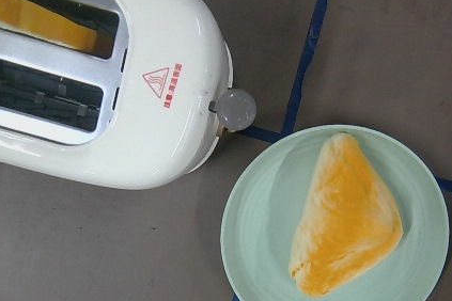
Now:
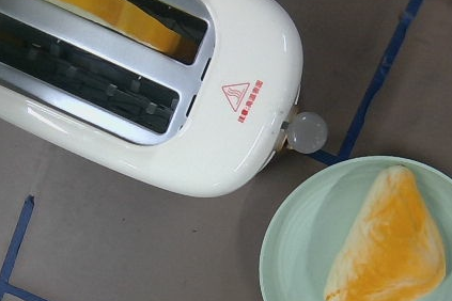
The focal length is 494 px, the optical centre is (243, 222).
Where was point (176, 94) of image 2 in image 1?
[100, 90]
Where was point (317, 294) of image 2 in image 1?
[283, 271]
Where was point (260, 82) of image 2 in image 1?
[179, 65]
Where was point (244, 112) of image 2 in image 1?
[168, 97]
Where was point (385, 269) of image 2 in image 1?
[342, 235]
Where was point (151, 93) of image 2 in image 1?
[79, 95]
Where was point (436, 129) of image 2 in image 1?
[372, 93]
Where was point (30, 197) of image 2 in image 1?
out of view
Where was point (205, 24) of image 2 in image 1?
[116, 16]
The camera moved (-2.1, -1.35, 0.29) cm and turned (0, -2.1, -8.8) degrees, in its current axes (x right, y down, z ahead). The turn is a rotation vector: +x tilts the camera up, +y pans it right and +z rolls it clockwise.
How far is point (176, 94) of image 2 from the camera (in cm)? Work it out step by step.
In image 1: (100, 90)
Lens distortion: small
With the camera's turn undone = (100, 90) rotated by (0, 2.1, 8.8) degrees = (141, 72)
Disparity in x = 141 - 176 = -35 px
Pixels from centre = 141 - 243 = -102 px
Depth = (focal length * move right - pixels from centre * move ahead) / disparity = (494 * (-2.1) - (-102) * 0.29) / (-35) = (-1037.4 - (-29.58)) / (-35) = -1007.82 / (-35) = 28.8 cm
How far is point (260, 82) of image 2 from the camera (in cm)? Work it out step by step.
In image 1: (179, 65)
Lens distortion: small
With the camera's turn undone = (179, 65) rotated by (0, 2.1, 8.8) degrees = (222, 59)
Disparity in x = 222 - 260 = -38 px
Pixels from centre = 222 - 243 = -21 px
Depth = (focal length * move right - pixels from centre * move ahead) / disparity = (494 * (-2.1) - (-21) * 0.29) / (-38) = (-1037.4 - (-6.09)) / (-38) = -1031.31 / (-38) = 27.1 cm
